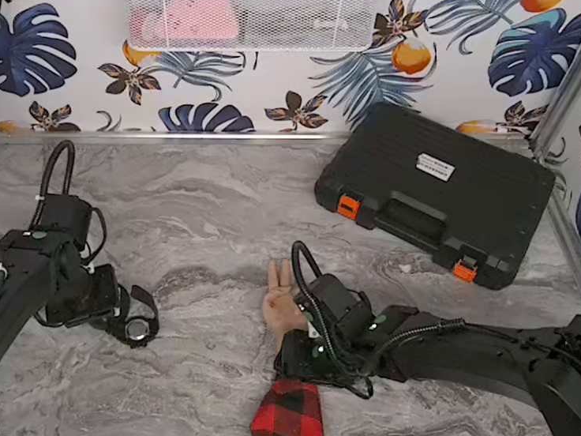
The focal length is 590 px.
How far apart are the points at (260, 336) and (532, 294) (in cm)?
47.5
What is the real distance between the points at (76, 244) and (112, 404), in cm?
28.6
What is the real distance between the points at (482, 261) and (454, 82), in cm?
39.4
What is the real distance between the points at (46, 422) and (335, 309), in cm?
47.0
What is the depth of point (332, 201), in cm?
107.6
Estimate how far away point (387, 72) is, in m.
1.159
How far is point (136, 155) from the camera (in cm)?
122.1
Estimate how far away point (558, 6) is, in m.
1.044
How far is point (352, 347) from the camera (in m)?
0.684
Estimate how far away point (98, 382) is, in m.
0.913
